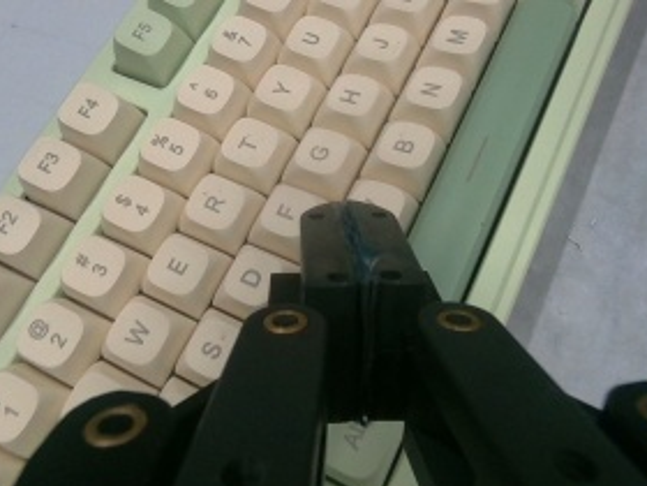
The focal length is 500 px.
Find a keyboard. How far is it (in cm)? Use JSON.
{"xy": [253, 109], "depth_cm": 13.7}
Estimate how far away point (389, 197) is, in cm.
12.3
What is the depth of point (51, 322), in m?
0.120
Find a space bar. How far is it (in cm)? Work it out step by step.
Location: (474, 179)
Opposite edges: (460, 128), (521, 156)
Size in pixels = √((521 − 460)² + (156 − 128)²) = 67 px
Actual size ≈ 1.7 cm
Depth = focal length × actual size ÷ size in pixels = 500 × 1.7 ÷ 67 = 12.7 cm
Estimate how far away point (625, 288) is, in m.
0.135
